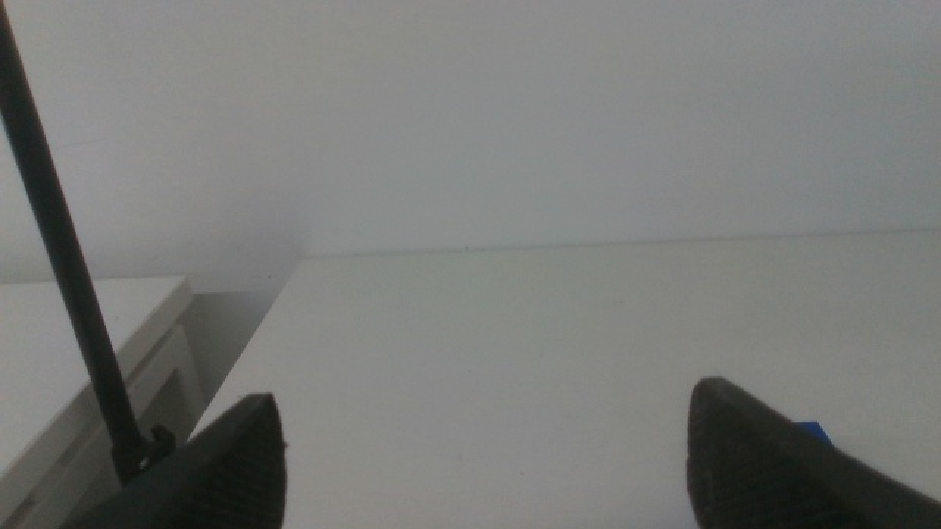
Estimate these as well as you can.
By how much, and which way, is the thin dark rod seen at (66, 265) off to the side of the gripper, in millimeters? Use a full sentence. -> Centering the tool tip on the thin dark rod seen at (66, 265) calls for a sideways translation of 260 mm left.
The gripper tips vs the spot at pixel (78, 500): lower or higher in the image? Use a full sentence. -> The gripper tips are higher in the image.
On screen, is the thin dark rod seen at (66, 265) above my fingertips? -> Yes.
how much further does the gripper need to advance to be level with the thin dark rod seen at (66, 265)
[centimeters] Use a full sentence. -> The forward distance from the fingertips along the gripper's axis to the thin dark rod seen at (66, 265) is 29.9 cm.
